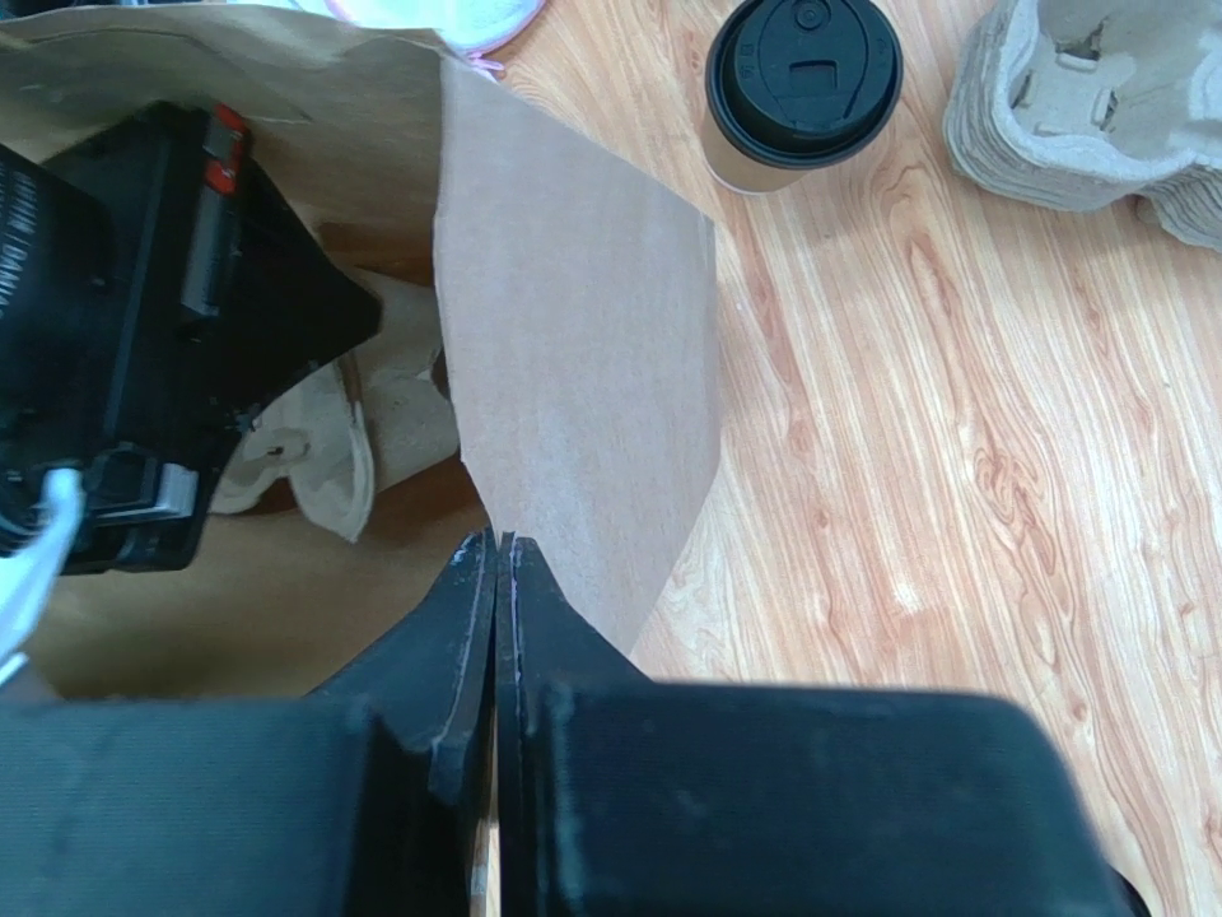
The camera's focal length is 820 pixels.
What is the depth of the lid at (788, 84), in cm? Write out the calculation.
Real span ≈ 8.6 cm
Opposite edges: (708, 84), (899, 84)
Apparent span = 899 − 708 = 191 px
Depth = focal length × real span ÷ apparent span = 820 × 8.6 ÷ 191 = 36.9 cm
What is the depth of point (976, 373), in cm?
47.2
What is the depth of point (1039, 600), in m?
0.47
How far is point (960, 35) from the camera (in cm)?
47.2
